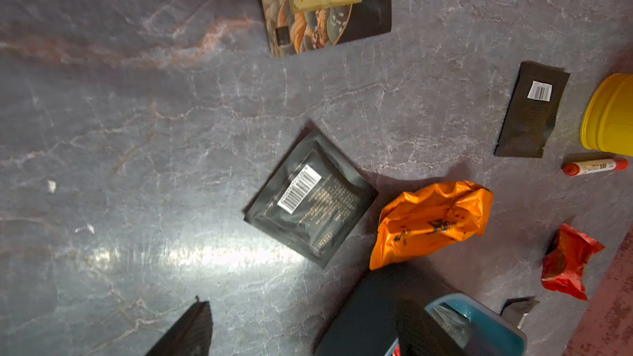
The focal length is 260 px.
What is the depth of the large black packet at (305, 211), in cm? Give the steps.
Physical size ≈ 8.0 cm
Opposite edges: (282, 243), (345, 157)
Size in the image = √((345 - 282)² + (243 - 157)²) = 107 px
Distance from the camera = focal length × physical size / size in the image = 260 × 8.0 / 107 = 19.4 cm
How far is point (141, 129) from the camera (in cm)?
14.8
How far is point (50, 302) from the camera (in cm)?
15.5
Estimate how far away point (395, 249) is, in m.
0.217
